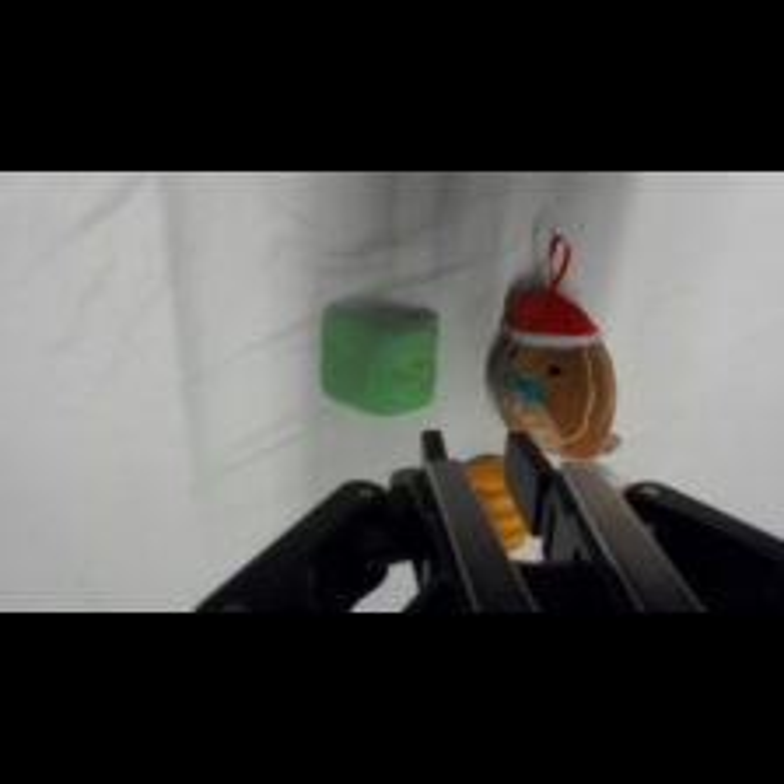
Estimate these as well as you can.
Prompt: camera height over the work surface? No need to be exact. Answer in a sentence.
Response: The lens's height over the work surface is 37cm.

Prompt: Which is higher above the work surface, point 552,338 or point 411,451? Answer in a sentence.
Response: The one that's higher is point 552,338.

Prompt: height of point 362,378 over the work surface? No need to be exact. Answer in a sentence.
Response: Relative to the work surface, the height of point 362,378 is 3cm.

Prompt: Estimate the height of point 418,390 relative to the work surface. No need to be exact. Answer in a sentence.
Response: Point 418,390 is 2cm above the work surface.

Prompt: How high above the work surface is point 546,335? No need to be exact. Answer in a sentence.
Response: Relative to the work surface, the height of point 546,335 is 6cm.

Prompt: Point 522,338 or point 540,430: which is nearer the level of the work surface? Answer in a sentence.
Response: The one that's lower is point 522,338.

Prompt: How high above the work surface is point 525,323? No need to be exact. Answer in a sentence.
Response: Measured up from the work surface, point 525,323 is at 4cm.

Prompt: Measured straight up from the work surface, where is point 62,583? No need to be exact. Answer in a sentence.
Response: Relative to the work surface, the height of point 62,583 is 0cm.

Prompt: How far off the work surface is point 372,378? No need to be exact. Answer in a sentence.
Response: Measured up from the work surface, point 372,378 is at 4cm.

